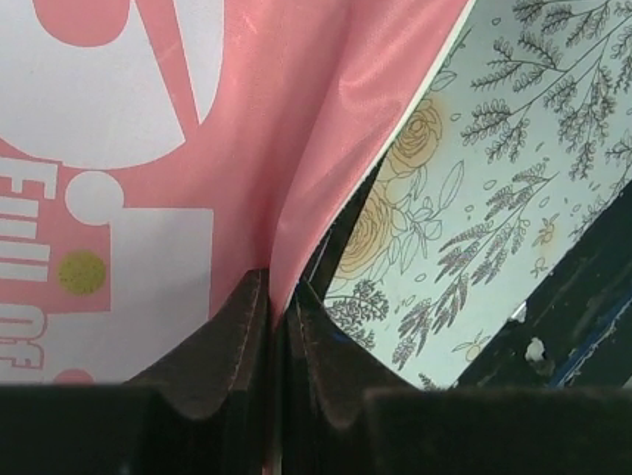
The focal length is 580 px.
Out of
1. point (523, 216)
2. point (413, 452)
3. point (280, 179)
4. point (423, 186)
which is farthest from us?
point (523, 216)

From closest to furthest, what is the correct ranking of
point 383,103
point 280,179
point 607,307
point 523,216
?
1. point 383,103
2. point 280,179
3. point 523,216
4. point 607,307

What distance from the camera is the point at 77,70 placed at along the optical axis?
122 millimetres

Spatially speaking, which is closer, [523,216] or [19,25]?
[19,25]

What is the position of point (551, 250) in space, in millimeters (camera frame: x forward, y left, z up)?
(276, -110, -6)

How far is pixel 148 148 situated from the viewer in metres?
0.133

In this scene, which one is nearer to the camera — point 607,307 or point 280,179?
point 280,179

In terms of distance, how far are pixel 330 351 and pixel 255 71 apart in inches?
2.87

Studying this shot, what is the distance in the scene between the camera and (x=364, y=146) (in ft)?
0.379

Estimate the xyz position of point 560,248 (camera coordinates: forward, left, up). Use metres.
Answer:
(0.279, -0.115, -0.005)

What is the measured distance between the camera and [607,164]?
0.275 meters

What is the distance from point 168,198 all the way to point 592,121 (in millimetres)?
203

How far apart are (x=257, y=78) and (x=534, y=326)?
0.217m

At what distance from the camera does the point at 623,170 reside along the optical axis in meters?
0.283

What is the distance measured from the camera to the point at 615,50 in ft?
0.824

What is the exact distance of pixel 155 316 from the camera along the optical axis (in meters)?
0.149

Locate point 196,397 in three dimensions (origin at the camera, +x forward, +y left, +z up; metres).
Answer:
(0.074, 0.015, -0.020)

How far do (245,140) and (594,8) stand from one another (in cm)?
17.7

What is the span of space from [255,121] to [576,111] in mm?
173

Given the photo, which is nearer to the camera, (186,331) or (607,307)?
(186,331)

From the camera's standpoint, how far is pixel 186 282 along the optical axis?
0.485 feet

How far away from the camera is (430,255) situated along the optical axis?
23.8 centimetres

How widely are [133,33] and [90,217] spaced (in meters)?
0.044
